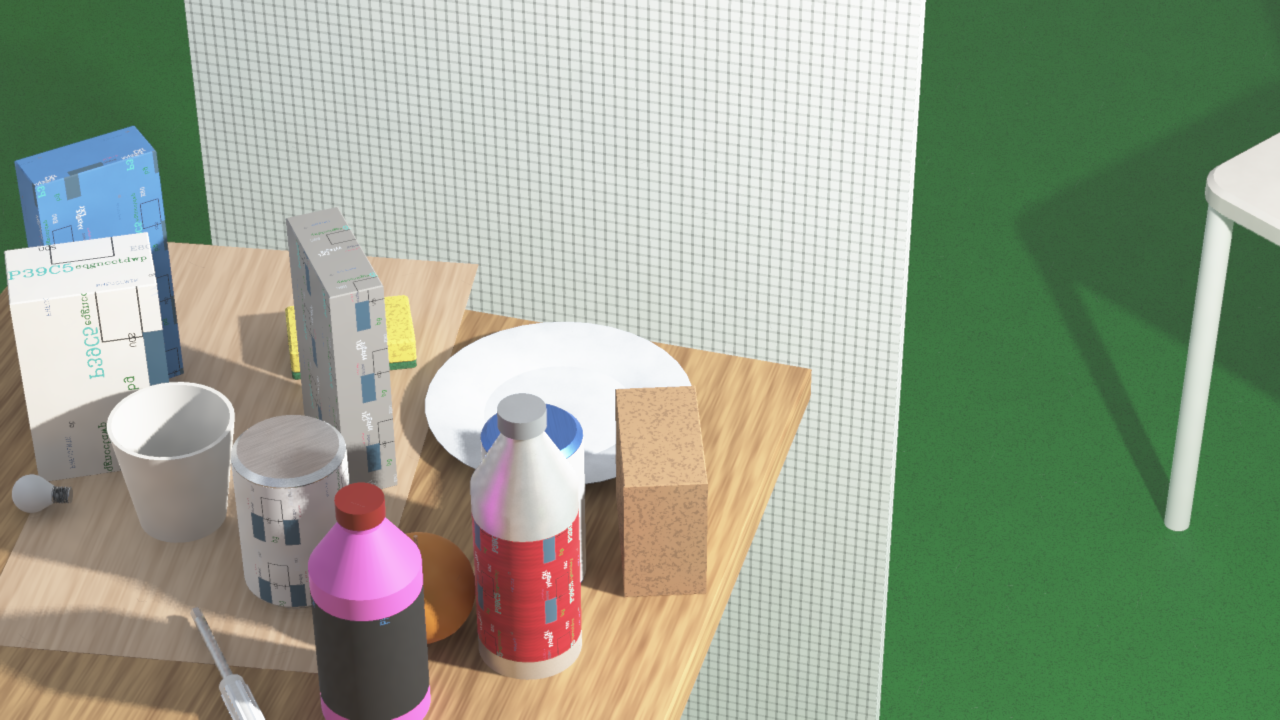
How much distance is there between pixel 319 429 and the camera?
1833mm

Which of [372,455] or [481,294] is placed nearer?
[372,455]

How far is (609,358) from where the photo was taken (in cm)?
206.2

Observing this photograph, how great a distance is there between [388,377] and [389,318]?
177 millimetres

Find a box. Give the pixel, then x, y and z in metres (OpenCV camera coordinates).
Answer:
(661, 491), at (0.014, 0.084, 1.814)

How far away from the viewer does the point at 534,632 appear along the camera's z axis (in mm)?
1780

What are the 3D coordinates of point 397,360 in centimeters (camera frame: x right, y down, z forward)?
(-17.7, 0.0, 206.1)

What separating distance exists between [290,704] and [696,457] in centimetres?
30.4

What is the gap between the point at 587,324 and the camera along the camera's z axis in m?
2.087

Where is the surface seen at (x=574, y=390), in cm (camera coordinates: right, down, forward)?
(-4.7, 2.2, 204.0)

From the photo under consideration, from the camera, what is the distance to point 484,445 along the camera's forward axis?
71.09 inches

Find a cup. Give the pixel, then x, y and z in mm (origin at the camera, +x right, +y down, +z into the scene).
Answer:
[175, 457], at (-305, 64, 1855)

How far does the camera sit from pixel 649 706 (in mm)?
1784

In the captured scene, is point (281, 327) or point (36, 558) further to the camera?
point (281, 327)

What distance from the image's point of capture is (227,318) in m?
2.119

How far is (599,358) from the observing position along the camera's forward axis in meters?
2.064

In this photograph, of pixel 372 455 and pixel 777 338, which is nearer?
pixel 372 455

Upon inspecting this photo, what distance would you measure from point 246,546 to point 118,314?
7.36 inches

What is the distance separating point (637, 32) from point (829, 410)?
39.2 cm
